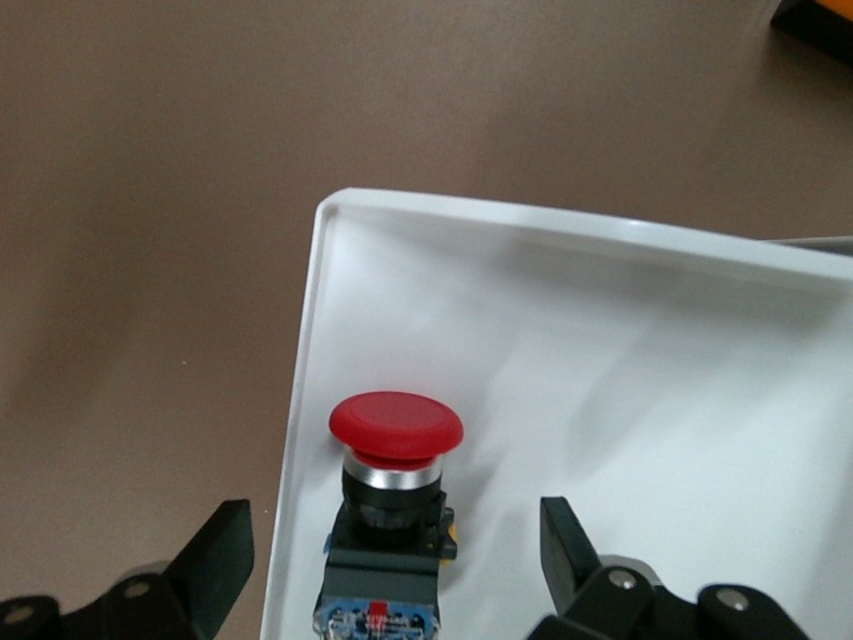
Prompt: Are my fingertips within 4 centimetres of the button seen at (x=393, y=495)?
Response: yes

